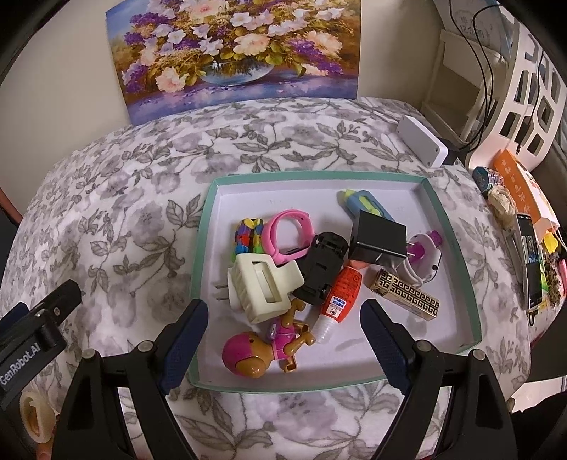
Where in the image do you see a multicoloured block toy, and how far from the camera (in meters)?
(248,235), 0.205 meters

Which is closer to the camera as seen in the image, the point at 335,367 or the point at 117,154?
the point at 335,367

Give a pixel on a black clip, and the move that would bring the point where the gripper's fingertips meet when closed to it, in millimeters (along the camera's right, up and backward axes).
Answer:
[321, 271], offset (33, 12, -61)

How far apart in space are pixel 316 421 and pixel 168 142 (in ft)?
1.503

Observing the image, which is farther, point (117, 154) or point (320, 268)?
point (117, 154)

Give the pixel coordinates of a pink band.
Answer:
(291, 234)

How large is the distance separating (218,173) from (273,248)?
174 millimetres

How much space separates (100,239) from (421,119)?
714 millimetres

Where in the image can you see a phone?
(530, 262)

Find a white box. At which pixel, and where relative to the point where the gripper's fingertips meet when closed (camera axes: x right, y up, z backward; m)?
(422,145), offset (0.242, 0.207, -0.165)

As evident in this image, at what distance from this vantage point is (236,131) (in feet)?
1.122

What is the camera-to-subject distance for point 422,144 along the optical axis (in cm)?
29.1

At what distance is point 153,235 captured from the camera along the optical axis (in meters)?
0.248

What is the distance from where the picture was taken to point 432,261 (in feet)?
0.594

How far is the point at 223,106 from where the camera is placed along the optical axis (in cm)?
41.1

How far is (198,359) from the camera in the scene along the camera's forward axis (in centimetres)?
17.6

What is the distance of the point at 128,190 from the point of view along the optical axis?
29.6 cm

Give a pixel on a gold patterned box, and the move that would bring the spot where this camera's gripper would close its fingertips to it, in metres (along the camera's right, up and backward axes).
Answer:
(404,295), offset (0.117, -0.015, -0.054)

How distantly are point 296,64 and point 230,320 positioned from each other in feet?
1.627

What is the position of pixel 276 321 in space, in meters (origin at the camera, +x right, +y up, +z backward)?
(-0.005, -0.063, -0.169)

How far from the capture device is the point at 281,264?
0.191 m

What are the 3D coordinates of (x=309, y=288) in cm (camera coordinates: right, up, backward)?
(2.3, -3.9, -18.3)

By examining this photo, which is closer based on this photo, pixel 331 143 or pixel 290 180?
pixel 290 180
